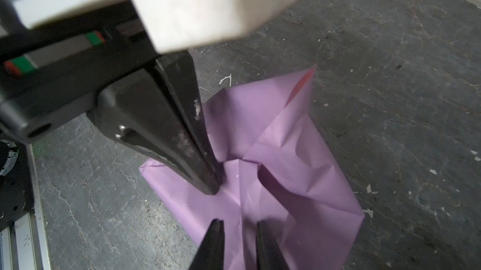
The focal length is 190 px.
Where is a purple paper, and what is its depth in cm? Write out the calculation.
Pixel: (286, 185)
Opposite edges: (180, 223), (339, 168)
Size in pixels = √((339 − 180)² + (223 − 168)²) = 168 px
True size ≈ 10.0 cm
Depth = focal length × true size ÷ size in pixels = 190 × 10.0 ÷ 168 = 11.3 cm
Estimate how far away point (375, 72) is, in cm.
28.8
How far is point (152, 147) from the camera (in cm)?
12.0
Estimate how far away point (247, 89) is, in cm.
11.6
